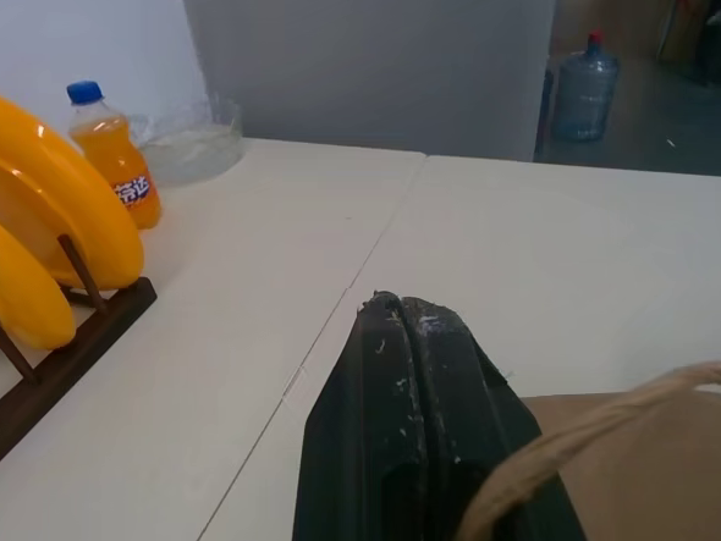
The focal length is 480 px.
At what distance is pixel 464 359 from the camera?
2.78 inches

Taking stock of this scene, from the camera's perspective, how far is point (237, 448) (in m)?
0.291

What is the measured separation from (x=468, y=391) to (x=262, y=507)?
0.236 m

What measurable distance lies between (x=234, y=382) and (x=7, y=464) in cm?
14.5

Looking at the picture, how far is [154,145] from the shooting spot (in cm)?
54.9

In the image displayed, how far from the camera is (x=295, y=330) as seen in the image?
36.7cm

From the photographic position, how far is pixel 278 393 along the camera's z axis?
320 millimetres

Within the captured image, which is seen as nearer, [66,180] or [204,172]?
[66,180]

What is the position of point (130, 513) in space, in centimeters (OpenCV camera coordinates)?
(-12.8, 13.6, 26.5)

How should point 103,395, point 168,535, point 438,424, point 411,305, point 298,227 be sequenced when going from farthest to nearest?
point 298,227 → point 103,395 → point 168,535 → point 411,305 → point 438,424

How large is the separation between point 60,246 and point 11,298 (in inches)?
2.64

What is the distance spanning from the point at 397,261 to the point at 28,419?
29.3 centimetres

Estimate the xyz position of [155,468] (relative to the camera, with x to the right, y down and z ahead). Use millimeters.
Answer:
(-122, 119, 286)

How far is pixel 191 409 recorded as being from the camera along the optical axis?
317mm

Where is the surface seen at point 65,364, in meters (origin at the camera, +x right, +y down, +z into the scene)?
(-0.208, 0.067, 0.336)

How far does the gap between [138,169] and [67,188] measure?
0.564 ft

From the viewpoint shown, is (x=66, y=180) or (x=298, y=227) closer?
(x=66, y=180)

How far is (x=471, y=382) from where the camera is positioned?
67 millimetres

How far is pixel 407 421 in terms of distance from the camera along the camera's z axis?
0.061m

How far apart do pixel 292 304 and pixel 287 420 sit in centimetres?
11.0

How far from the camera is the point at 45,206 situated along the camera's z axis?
309 mm

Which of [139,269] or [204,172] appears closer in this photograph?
[139,269]

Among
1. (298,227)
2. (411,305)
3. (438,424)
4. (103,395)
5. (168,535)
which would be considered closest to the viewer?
(438,424)
